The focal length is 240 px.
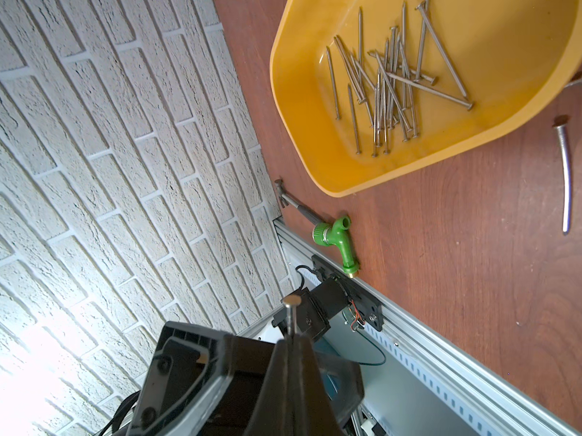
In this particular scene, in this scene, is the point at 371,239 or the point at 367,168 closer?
the point at 367,168

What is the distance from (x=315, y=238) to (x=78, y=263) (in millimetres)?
530

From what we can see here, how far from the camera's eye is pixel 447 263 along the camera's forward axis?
0.27 m

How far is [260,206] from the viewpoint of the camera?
729 millimetres

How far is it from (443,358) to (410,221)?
199 mm

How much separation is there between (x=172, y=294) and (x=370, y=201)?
1.924 feet

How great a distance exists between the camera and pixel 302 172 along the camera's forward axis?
451mm

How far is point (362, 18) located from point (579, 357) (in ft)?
1.05

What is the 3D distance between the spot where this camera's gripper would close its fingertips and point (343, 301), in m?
0.41

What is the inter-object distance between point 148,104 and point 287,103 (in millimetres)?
404

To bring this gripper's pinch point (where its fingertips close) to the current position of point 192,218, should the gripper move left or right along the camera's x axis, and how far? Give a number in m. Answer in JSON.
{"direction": "left", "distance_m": 0.260}

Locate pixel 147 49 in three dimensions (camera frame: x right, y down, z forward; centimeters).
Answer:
(-30.5, -33.4, 51.9)

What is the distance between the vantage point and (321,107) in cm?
31.6

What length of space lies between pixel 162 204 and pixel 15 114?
283 mm

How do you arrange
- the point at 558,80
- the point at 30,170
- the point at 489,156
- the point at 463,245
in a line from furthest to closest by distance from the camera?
the point at 30,170
the point at 463,245
the point at 489,156
the point at 558,80

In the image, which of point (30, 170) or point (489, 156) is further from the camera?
point (30, 170)

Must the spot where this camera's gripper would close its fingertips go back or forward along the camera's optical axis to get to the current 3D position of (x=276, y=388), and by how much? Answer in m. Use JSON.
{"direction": "back", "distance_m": 0.026}

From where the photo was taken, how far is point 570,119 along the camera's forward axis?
0.464 feet

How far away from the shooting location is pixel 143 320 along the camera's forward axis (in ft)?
2.13

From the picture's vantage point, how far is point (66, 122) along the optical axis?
48.6cm

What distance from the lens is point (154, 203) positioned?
0.59 meters

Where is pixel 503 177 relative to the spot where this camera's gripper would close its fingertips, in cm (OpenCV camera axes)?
(16.1, -7.8, 8.8)

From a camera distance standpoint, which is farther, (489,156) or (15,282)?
(15,282)

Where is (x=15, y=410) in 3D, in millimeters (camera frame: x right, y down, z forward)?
(-621, 406, 568)

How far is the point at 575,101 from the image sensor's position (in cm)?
13.7

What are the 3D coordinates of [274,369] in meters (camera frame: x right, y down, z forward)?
(-0.005, 0.044, 0.077)

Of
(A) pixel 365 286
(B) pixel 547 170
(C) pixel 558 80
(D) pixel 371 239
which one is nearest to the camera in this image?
(C) pixel 558 80
